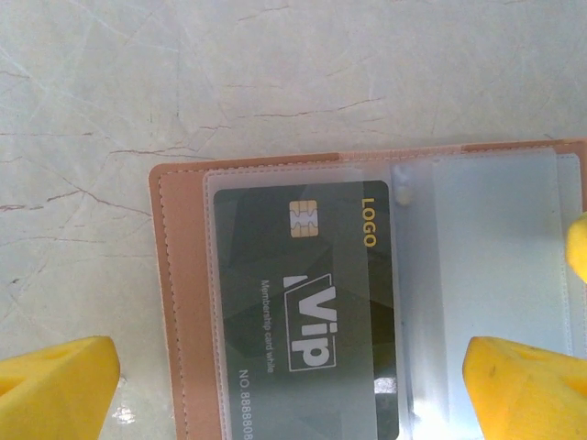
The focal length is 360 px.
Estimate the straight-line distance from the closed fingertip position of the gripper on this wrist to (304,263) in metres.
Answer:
0.029

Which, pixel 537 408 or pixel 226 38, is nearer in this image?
pixel 537 408

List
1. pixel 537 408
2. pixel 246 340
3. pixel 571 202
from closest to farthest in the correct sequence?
pixel 537 408 → pixel 246 340 → pixel 571 202

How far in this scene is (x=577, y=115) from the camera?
13.2 cm

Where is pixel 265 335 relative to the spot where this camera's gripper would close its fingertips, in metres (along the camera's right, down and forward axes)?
(-0.008, 0.000, 0.018)

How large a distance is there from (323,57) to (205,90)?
0.040 meters

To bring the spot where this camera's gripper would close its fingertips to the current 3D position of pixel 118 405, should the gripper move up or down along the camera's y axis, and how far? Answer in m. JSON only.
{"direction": "down", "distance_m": 0.023}

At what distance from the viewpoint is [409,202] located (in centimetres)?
12.3

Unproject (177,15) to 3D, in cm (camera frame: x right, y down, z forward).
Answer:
(-3.5, -6.4, 11.1)

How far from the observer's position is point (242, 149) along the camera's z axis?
0.116m

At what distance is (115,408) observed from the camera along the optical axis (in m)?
0.113

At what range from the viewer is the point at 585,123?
132 millimetres

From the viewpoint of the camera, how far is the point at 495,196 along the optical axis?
127 millimetres

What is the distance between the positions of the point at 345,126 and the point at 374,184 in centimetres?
2.2

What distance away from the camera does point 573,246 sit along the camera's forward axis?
0.109 meters

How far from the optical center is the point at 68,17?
4.22 inches

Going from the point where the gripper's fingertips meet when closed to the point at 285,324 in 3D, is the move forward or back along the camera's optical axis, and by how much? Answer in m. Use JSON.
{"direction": "forward", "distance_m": 0.018}

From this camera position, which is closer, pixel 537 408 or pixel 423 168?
pixel 537 408

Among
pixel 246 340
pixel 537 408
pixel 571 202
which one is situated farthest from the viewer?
pixel 571 202

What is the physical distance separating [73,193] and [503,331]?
0.152 m

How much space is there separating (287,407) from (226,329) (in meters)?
0.033

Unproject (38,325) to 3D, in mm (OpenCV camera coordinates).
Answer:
(-77, 32, 109)

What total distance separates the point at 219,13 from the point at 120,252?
82 mm

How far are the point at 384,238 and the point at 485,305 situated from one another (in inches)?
1.94

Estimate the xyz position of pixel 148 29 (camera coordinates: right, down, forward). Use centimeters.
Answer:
(-4.3, -5.9, 11.0)

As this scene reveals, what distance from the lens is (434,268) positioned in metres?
0.126
